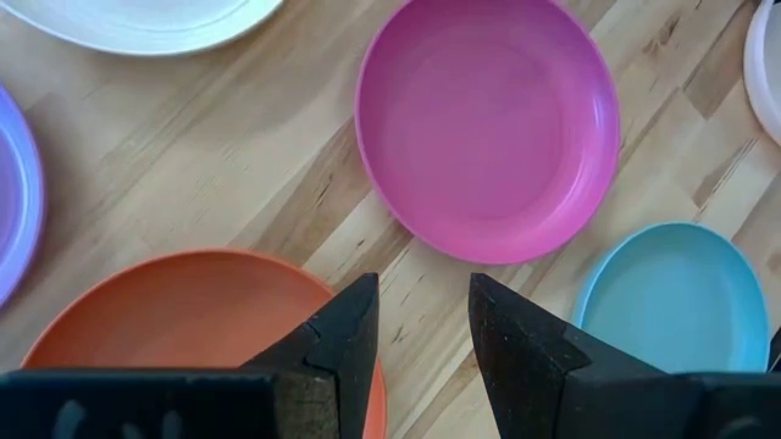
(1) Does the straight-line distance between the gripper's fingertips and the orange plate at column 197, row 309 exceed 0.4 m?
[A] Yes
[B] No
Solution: [B] No
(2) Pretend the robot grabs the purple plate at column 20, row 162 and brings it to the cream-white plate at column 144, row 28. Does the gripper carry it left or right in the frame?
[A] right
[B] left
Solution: [A] right
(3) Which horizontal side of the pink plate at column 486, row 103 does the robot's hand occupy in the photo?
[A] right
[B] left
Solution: [B] left
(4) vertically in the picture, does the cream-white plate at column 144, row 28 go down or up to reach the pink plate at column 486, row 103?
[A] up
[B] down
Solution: [B] down
